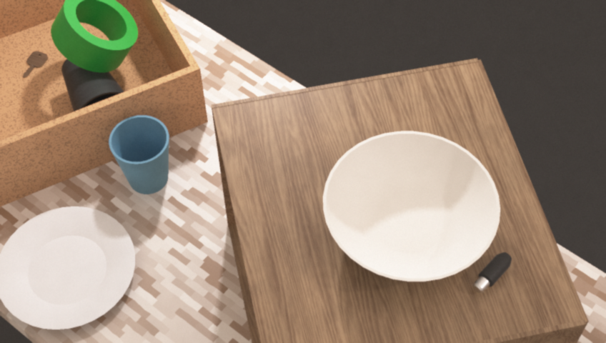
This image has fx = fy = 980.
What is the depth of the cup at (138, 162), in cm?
136.7
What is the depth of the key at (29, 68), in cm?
153.5
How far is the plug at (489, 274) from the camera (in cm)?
100.0
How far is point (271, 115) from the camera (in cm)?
109.5
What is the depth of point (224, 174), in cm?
121.4
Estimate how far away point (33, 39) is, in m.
1.50
